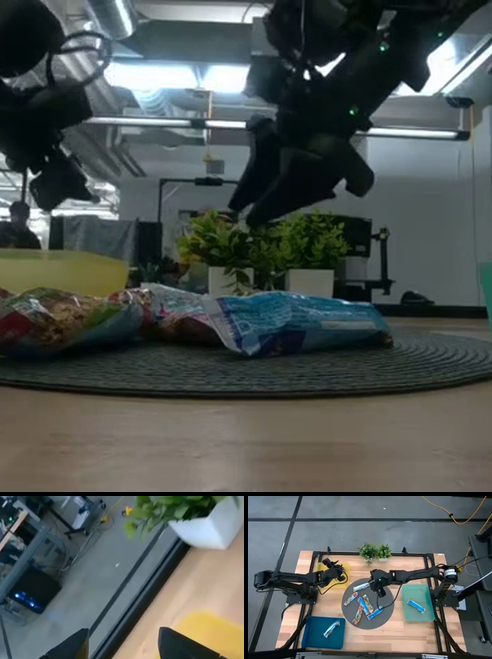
Q1. Gripper-frame vertical error to the tray at pixel x=217, y=643 in cm? Roughly is fine.
A1. down by 6 cm

Q2. What's the horizontal offset of the tray at pixel x=217, y=643 from the tool tip in this view in cm? Roughly is fine.
A2. right by 11 cm

Q3. Along the approach direction, how far must the gripper still advance to reach the tray at pixel x=217, y=643 in cm? Roughly is fine.
A3. around 9 cm

